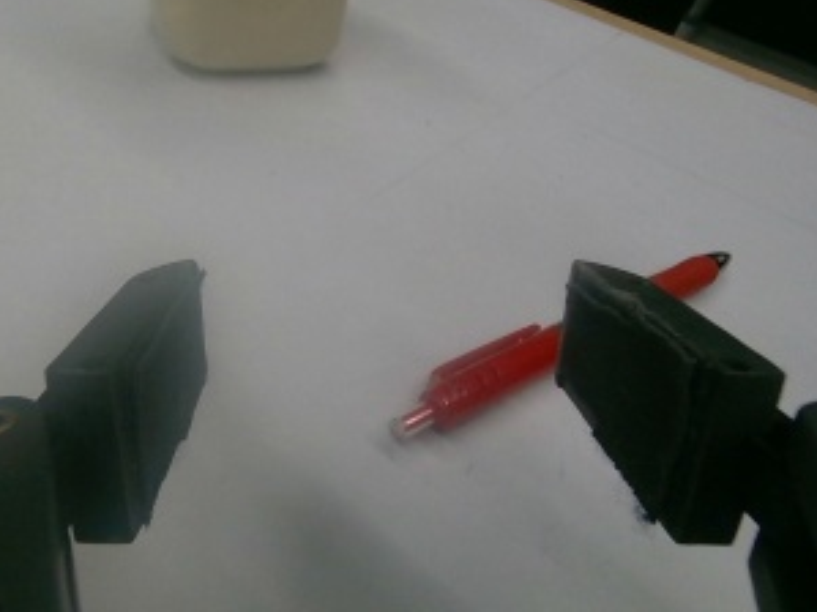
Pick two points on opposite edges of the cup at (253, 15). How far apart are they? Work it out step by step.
Actual span ≈ 8.2 cm
Edge pixels: (151, 15), (342, 15)
Span in the image = 342 - 151 = 191 px
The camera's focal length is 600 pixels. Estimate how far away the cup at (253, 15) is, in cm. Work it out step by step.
Depth = focal length · actual span / span in the image = 600 · 8.2 / 191 = 25.8 cm
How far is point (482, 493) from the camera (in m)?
0.14
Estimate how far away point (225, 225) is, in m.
0.19
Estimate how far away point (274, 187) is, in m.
0.21
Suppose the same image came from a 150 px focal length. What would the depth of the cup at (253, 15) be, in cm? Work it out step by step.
Depth = focal length · actual span / span in the image = 150 · 8.2 / 191 = 6.4 cm
